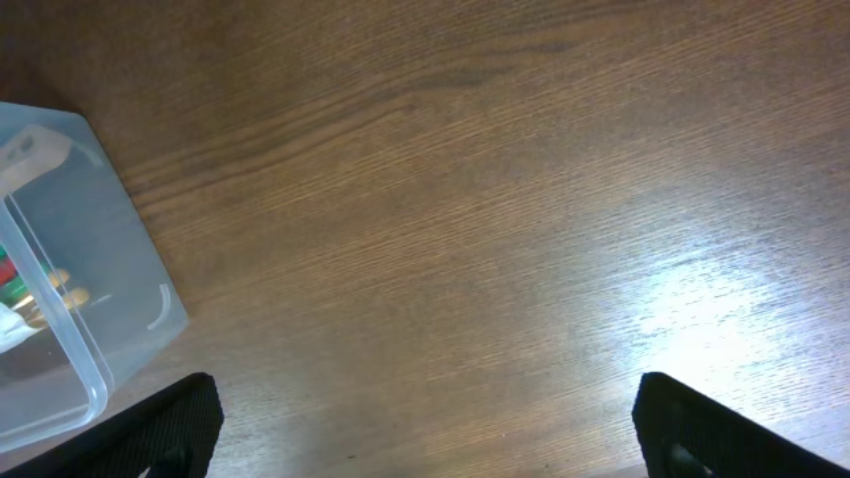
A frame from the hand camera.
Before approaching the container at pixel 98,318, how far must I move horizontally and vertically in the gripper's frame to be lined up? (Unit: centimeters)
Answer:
Shift 17.9 cm left and 6.7 cm down.
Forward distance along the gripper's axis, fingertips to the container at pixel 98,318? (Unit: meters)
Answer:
Around 0.123 m forward.
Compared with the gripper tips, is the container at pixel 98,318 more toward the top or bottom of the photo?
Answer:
The container at pixel 98,318 is nearer the top of the photo than the gripper tips.
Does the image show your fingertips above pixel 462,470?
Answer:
Yes.
